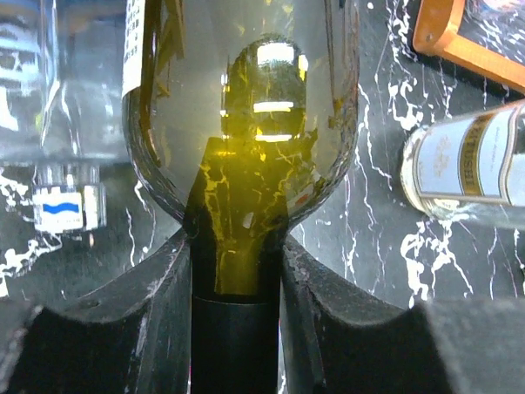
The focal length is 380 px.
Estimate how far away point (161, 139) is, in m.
0.101
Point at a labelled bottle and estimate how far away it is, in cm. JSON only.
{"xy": [511, 166], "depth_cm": 22.2}
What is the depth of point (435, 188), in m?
0.285
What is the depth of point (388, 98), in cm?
32.2
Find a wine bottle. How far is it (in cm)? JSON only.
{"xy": [242, 62], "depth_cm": 9.3}
